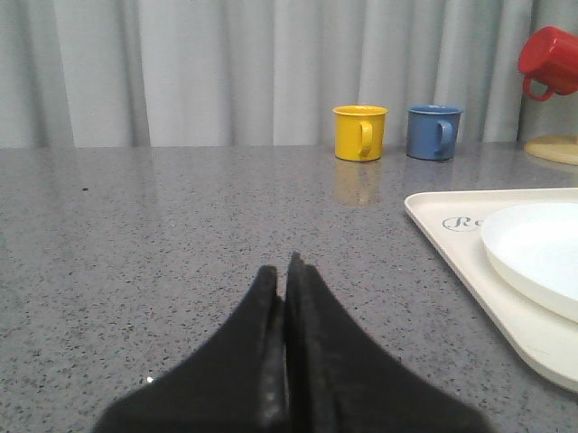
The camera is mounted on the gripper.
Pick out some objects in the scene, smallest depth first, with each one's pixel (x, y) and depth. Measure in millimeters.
1. beige tray: [546, 341], 251 mm
2. white plate: [534, 247], 357 mm
3. red mug: [549, 56], 587 mm
4. yellow mug: [359, 130], 607 mm
5. blue mug: [433, 129], 620 mm
6. round wooden coaster: [562, 149], 641 mm

